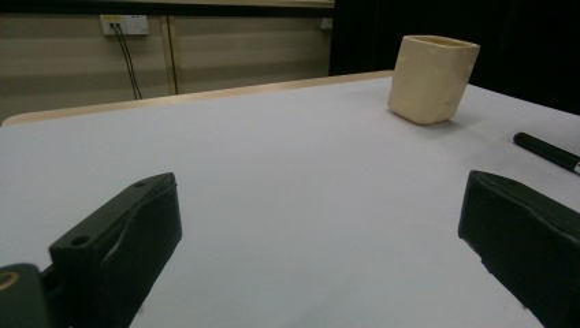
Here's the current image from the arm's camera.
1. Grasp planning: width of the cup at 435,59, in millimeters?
98 millimeters
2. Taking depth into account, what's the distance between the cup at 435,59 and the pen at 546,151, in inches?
6.9 inches
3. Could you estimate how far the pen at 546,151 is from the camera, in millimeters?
359 millimeters
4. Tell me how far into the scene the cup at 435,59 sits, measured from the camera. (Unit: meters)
0.373 meters
